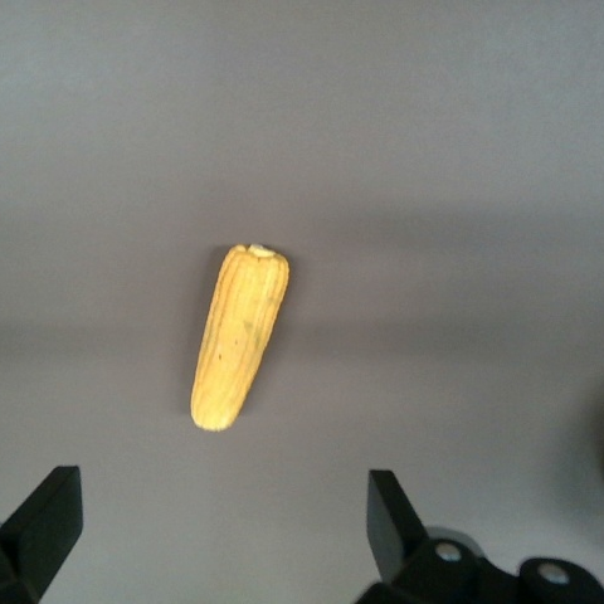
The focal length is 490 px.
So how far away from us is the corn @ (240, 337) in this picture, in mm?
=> 363
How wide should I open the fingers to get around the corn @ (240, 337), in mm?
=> 50
